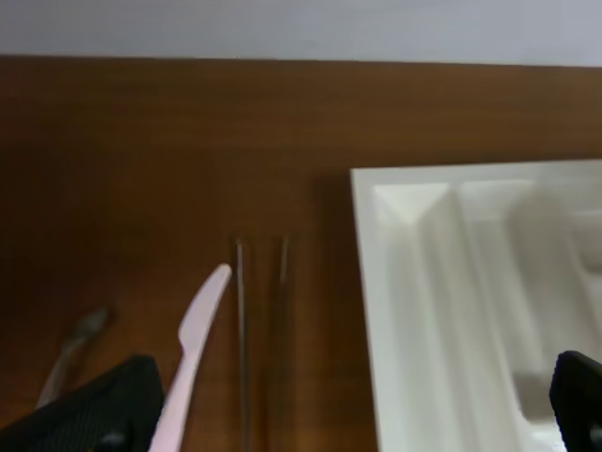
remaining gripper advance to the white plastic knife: 12.7cm
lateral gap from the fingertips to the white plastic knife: left: 13.2cm
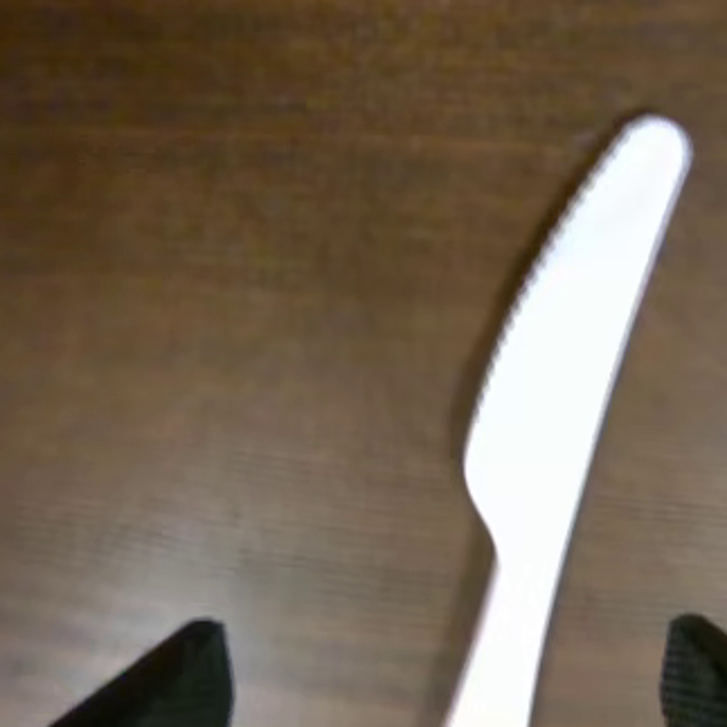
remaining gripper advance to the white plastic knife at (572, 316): 5.2cm
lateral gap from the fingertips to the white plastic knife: right: 2.2cm
